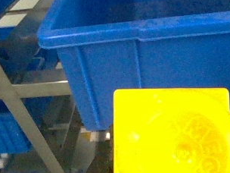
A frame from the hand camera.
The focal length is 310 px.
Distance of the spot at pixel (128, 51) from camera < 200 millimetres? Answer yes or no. no
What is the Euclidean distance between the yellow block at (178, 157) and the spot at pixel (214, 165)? around 8 millimetres
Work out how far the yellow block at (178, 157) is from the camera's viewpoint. around 66 millimetres
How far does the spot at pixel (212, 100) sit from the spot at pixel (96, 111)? around 347 millimetres
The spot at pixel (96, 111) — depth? around 414 millimetres
